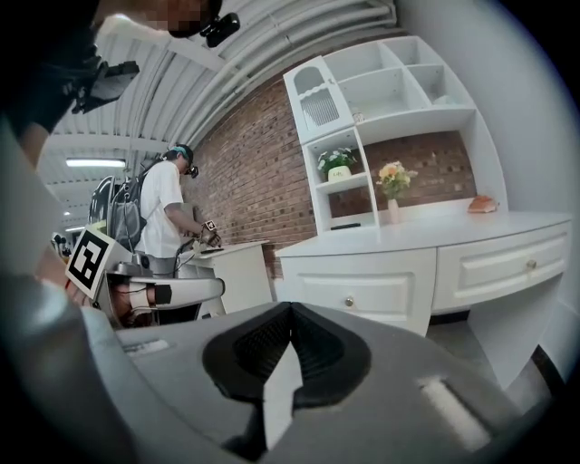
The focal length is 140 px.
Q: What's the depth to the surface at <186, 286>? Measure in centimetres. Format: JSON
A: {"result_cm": 12.1}
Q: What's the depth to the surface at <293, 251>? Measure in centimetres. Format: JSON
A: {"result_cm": 37.2}
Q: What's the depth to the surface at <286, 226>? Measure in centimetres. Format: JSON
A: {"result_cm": 115.9}
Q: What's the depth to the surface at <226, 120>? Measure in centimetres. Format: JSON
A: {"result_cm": 145.6}
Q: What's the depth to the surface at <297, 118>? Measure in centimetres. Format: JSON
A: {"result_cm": 65.9}
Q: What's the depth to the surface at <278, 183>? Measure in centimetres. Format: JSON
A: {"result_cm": 115.1}
